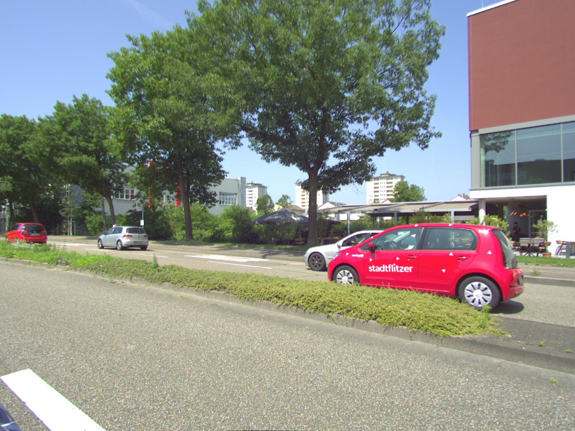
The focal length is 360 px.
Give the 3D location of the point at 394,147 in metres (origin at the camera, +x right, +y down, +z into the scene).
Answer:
(4.65, -2.91, 16.01)

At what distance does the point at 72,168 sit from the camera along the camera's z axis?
101 ft

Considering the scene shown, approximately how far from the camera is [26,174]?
47361mm

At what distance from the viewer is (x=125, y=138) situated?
2219 cm

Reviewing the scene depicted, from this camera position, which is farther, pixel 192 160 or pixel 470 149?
pixel 192 160

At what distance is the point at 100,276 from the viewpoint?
915cm

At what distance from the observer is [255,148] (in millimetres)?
25158

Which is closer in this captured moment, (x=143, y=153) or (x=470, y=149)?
(x=470, y=149)

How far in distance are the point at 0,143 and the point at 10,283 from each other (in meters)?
49.1

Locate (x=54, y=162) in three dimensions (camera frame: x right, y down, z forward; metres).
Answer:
(-19.81, -4.41, 29.28)

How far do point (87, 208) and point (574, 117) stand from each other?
58.7 m

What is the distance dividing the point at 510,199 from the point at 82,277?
77.9ft

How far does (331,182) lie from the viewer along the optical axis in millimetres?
21282

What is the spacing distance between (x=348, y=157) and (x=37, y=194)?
152ft

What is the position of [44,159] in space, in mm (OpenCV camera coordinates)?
(-21928, -4939, 30917)

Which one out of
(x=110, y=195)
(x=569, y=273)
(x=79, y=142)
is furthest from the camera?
(x=110, y=195)

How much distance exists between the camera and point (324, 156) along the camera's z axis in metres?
20.5

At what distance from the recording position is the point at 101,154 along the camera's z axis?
117ft

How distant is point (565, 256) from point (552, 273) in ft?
0.95

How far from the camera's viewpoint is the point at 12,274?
32.8 feet

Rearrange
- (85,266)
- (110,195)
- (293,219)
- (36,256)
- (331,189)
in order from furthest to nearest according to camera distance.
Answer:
(110,195), (293,219), (331,189), (36,256), (85,266)

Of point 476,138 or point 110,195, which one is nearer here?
point 476,138

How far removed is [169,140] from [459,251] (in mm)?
21580
